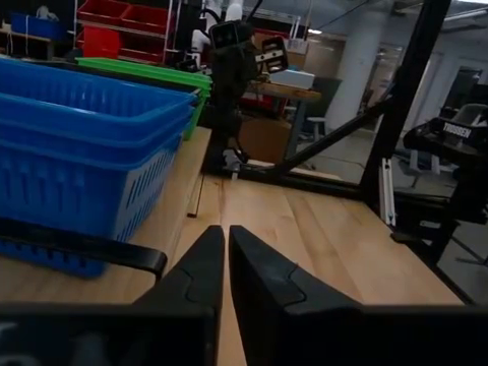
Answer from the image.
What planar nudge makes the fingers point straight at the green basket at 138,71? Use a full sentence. Relative to where the gripper currently aims, the green basket lies 8.1 centimeters left and 5.0 centimeters up.
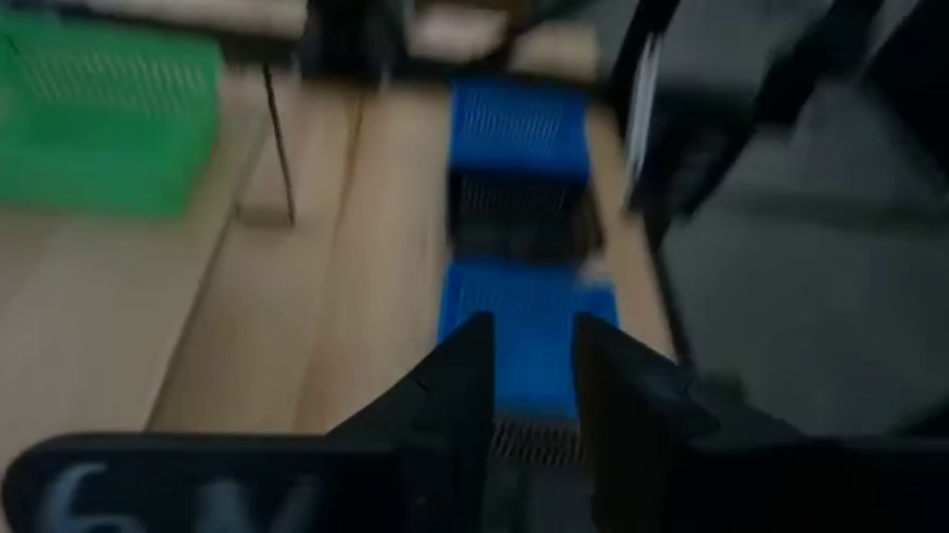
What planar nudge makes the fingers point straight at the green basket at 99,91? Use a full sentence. Relative to where the gripper currently aims, the green basket at 99,91 lies 28.5 centimeters left and 3.8 centimeters up.
